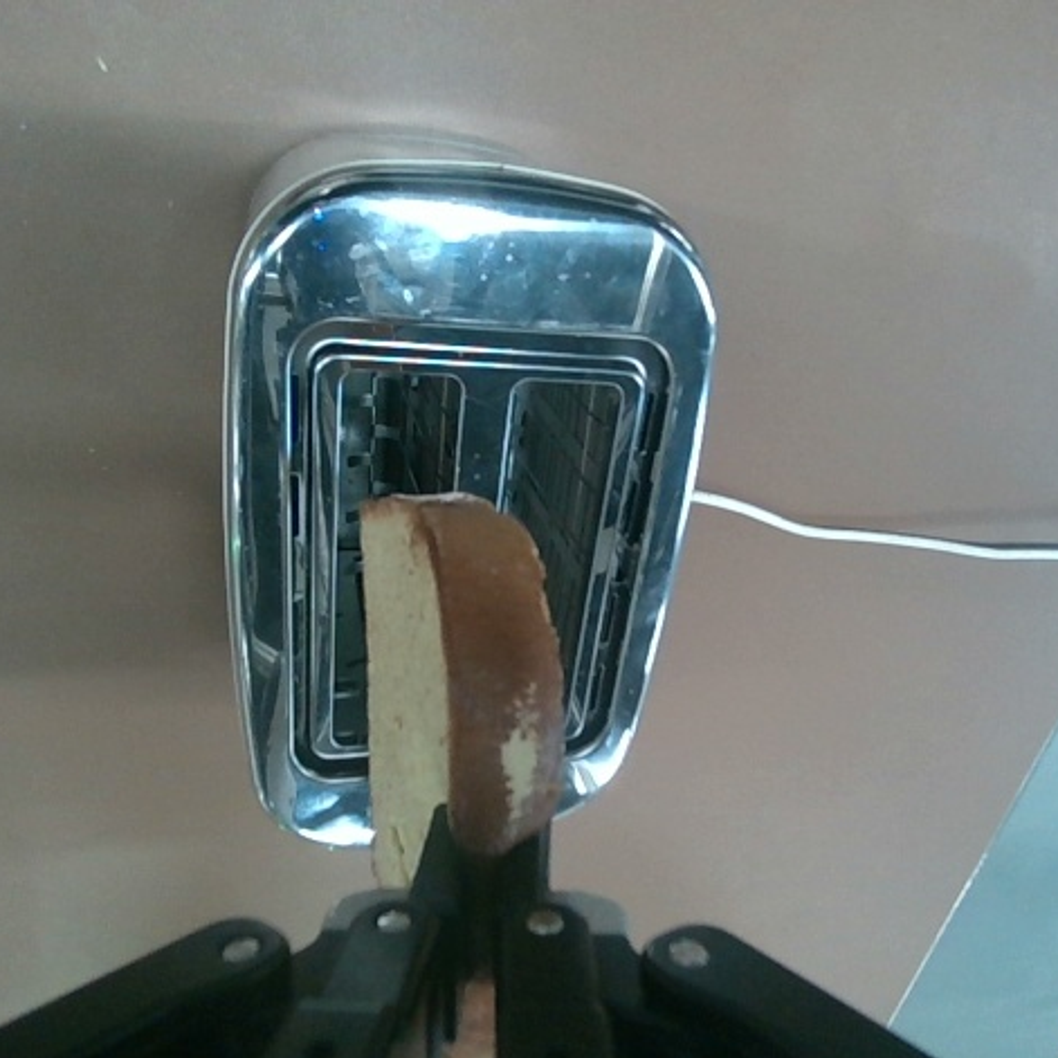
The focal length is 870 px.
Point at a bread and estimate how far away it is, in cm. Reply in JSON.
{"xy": [466, 668], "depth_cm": 13.7}
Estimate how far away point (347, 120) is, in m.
0.384
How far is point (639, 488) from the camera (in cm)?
29.9
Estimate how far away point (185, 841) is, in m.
0.535
